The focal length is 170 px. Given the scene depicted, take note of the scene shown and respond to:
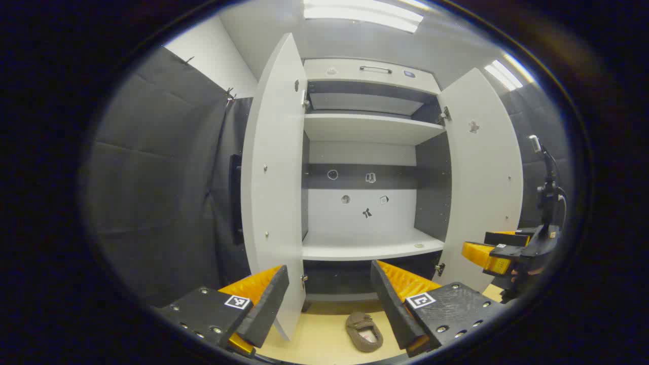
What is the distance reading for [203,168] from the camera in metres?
0.85

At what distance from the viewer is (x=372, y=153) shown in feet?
2.24

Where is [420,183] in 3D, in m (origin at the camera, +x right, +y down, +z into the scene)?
(0.423, -0.004, 0.640)

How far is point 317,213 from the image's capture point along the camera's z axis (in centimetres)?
67.2

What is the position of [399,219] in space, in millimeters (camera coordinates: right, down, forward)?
(335, 185, 671)

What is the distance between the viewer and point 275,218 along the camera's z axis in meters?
0.24

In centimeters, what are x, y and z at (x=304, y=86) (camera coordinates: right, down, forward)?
(-7.2, -38.3, 46.2)

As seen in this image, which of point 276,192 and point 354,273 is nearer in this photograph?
point 276,192

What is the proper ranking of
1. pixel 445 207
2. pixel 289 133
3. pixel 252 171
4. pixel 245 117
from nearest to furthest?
pixel 252 171, pixel 289 133, pixel 445 207, pixel 245 117

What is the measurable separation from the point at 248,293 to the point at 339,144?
67.9cm

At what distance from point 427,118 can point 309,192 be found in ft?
2.11

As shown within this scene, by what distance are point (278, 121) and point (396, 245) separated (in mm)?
526

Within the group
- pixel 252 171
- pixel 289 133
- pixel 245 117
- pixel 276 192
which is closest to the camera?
pixel 252 171

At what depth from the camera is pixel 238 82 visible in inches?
55.02

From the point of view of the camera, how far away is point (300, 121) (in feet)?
1.43

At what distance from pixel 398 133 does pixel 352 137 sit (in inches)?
7.50

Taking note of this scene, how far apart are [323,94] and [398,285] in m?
0.73

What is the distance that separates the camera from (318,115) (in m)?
0.48

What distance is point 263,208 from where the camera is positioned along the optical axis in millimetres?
198

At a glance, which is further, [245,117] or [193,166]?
[245,117]

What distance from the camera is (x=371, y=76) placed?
0.48 m

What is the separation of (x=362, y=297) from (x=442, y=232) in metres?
0.37

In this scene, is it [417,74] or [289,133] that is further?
[417,74]
